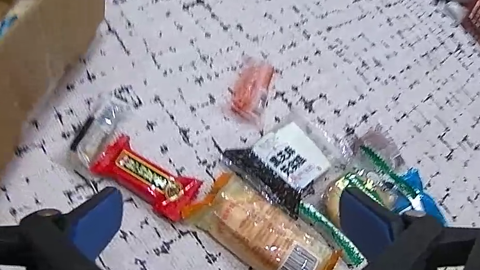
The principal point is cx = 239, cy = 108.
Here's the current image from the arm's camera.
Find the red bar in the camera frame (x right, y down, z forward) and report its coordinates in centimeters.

(-5.8, 4.9, 24.9)

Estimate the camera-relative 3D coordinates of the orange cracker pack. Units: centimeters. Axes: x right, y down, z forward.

(2.3, 8.3, 23.4)

